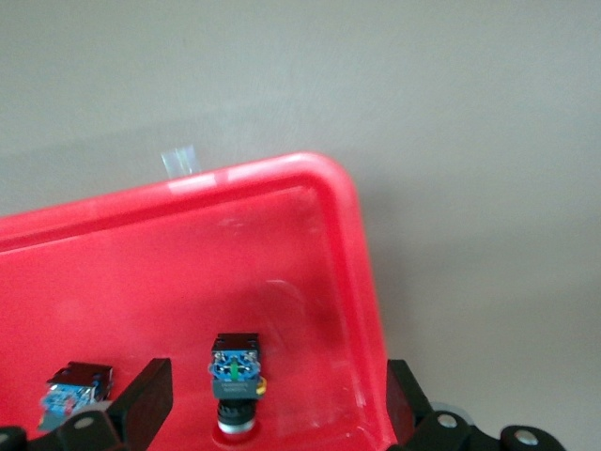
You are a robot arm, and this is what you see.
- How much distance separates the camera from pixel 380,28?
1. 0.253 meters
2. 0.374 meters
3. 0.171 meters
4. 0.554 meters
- 1
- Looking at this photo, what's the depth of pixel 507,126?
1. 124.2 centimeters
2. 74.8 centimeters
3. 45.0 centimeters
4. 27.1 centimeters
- 4
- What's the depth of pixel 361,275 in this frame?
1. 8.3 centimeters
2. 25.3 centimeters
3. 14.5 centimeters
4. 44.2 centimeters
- 2
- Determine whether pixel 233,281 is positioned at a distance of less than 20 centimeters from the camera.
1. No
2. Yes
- 1
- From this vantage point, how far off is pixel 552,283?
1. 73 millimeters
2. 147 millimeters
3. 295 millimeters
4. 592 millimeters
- 3
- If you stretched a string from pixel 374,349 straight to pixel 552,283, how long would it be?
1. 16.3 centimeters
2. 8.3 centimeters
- 1
